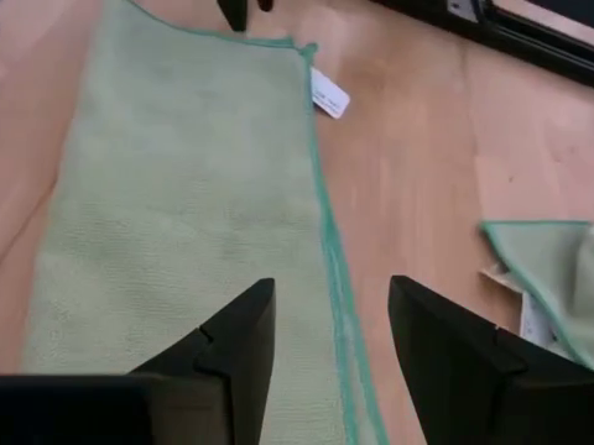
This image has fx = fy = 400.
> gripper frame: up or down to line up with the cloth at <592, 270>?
down
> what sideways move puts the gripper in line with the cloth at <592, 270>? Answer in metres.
right: 0.208 metres
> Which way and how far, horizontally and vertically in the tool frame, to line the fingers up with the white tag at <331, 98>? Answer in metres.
right: 0.022 metres, up: 0.035 metres
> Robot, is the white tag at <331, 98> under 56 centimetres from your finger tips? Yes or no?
yes
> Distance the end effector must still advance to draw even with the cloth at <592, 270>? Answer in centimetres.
16.6 centimetres
